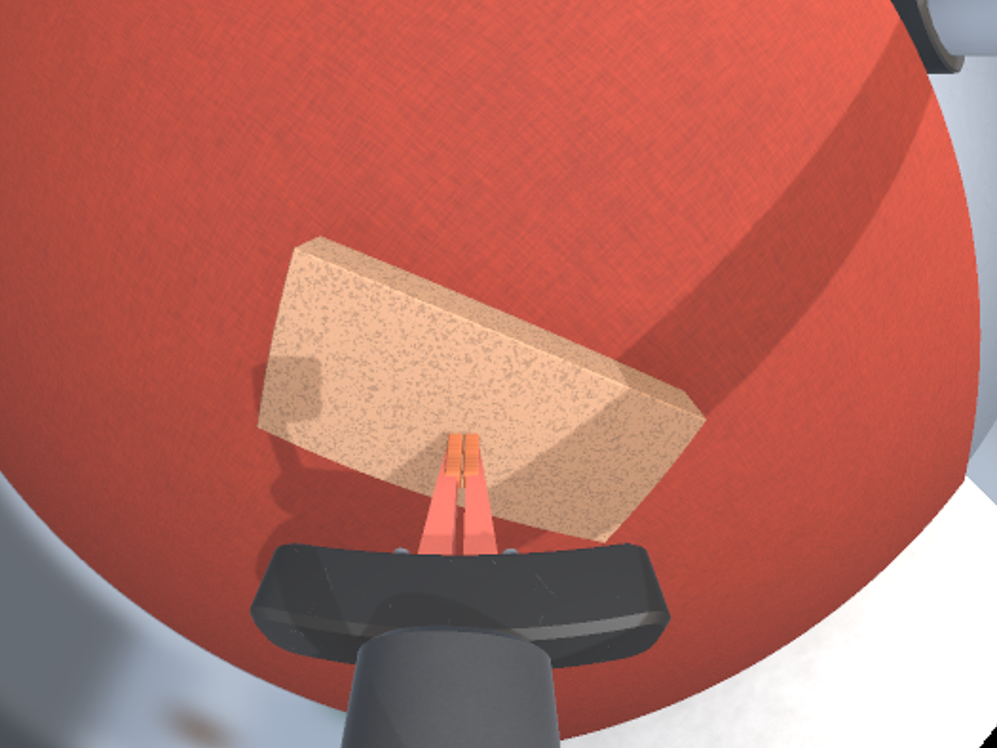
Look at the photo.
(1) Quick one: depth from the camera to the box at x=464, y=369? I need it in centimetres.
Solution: 18.1
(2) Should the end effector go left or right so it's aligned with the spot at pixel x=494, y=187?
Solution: right
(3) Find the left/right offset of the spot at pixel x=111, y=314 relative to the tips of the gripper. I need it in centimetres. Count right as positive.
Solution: -25.8
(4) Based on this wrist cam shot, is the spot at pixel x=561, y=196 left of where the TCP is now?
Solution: no
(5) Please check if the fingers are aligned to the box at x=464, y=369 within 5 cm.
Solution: yes
